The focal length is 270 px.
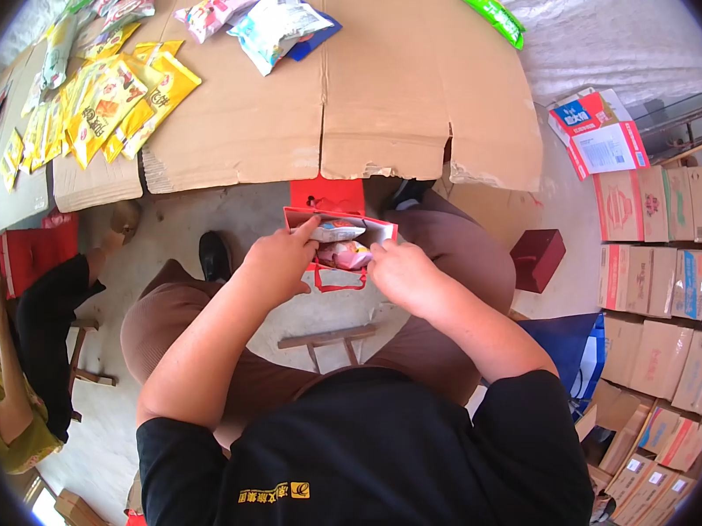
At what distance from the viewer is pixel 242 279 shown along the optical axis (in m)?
0.302

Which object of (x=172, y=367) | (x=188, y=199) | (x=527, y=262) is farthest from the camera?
(x=527, y=262)

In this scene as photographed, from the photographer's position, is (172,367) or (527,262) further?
(527,262)

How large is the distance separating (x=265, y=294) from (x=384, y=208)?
583 millimetres

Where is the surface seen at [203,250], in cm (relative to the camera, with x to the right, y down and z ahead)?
(-44.3, -3.4, 72.4)

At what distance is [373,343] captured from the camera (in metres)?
0.887

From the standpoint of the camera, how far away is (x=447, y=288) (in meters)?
0.328

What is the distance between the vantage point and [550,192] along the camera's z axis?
1.086 metres

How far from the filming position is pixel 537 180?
19.72 inches

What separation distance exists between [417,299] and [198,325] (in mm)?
275

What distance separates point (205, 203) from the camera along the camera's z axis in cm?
72.9

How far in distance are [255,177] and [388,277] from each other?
0.785ft

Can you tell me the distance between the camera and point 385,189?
32.53 inches

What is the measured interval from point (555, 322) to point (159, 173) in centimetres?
82.8

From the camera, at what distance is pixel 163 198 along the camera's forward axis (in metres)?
0.695

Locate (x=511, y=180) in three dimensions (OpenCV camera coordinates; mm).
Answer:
(341, -171, 480)

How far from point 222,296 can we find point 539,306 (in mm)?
1362

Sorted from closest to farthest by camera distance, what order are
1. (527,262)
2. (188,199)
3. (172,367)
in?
(172,367) < (188,199) < (527,262)

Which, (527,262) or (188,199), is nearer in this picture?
(188,199)

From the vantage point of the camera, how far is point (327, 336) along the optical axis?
0.847 m

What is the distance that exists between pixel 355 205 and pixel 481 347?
486 millimetres

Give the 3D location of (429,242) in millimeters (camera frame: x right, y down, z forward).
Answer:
(161, -42, 534)
